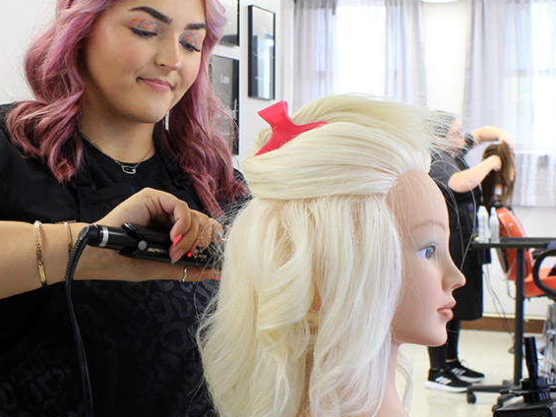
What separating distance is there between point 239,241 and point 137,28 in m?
0.39

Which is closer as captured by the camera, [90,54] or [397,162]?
[397,162]

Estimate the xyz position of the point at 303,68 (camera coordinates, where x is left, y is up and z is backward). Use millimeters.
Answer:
(-239, 1338, -8493)

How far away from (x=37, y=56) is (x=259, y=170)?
0.47 meters

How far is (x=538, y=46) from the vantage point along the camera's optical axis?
313 inches

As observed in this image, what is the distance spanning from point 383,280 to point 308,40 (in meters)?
7.58

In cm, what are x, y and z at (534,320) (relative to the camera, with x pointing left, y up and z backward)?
(-219, -95, -795)

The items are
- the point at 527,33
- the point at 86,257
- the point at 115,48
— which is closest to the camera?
the point at 86,257

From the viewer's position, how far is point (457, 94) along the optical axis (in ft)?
27.1

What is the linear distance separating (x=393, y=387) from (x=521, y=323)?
4070 mm

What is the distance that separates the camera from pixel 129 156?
1382 millimetres

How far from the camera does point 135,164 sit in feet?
4.53

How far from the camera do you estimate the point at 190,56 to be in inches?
53.3

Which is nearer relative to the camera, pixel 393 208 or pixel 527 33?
pixel 393 208

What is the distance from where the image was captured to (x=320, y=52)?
8.43 metres

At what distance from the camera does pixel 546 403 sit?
133cm

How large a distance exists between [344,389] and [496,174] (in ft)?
14.6

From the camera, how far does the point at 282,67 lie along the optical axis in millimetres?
8503

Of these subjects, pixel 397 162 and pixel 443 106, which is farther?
pixel 443 106

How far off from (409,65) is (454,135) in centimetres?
699

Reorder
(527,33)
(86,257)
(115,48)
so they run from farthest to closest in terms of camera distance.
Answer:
1. (527,33)
2. (115,48)
3. (86,257)

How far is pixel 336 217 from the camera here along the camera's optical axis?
1.06m

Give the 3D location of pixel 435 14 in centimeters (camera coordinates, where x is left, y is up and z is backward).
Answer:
(-142, 177, -823)
